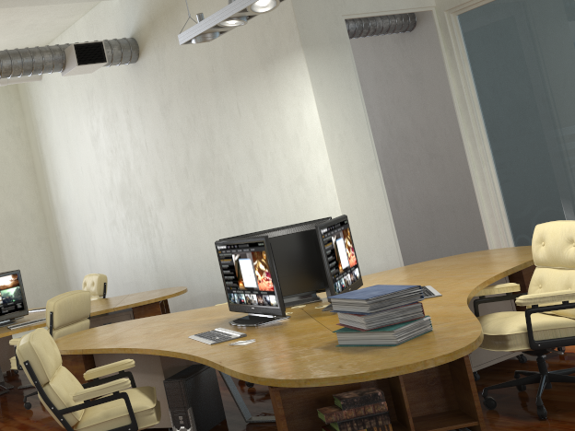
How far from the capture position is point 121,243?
11011 millimetres

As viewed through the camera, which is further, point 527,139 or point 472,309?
point 527,139

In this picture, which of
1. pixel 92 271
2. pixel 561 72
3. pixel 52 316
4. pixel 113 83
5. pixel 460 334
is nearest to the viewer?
pixel 460 334

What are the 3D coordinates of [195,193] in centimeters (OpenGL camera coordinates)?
(-103, 24, -934)

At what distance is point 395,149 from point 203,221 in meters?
4.94

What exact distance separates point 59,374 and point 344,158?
371 cm

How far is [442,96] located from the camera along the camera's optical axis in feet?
41.2

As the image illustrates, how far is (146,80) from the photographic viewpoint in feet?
31.8

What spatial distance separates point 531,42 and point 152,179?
14.5 feet

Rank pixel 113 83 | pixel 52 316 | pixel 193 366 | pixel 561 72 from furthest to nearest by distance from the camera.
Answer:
pixel 113 83 → pixel 561 72 → pixel 52 316 → pixel 193 366

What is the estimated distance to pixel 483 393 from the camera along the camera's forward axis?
5403mm

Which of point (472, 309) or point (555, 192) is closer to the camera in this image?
point (472, 309)

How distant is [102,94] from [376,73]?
469cm

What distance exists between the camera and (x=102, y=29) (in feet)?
33.9

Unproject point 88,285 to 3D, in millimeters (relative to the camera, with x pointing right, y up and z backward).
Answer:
(-2452, -900, -10065)

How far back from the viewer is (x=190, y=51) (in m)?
8.89

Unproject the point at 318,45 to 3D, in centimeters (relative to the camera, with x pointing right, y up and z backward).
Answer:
(27, 155, -766)

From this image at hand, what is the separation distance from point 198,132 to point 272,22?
69.5 inches

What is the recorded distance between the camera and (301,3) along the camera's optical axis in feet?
24.9

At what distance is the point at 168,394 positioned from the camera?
18.8 feet

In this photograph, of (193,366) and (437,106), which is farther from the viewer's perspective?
(437,106)

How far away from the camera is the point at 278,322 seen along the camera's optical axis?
5293mm

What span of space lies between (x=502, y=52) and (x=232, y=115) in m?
2.57
